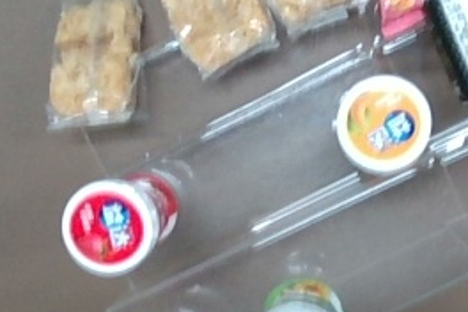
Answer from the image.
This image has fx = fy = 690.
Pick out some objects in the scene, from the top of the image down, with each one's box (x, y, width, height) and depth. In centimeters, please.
- white lidded plastic bottle: [333, 74, 100, 102]; 39.5 cm
- white lidded plastic bottle: [60, 172, 119, 105]; 40.6 cm

